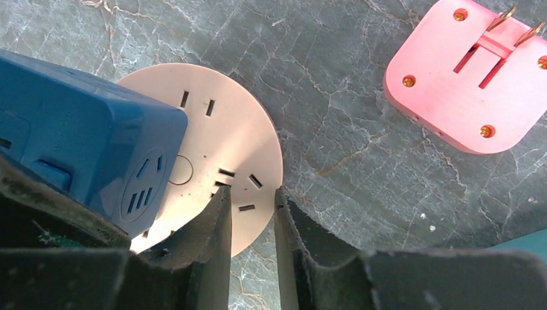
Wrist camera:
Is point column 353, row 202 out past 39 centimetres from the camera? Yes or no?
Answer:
No
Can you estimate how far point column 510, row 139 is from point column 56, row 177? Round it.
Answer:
Around 17 centimetres
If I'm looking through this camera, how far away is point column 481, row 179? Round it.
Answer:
Around 16 centimetres
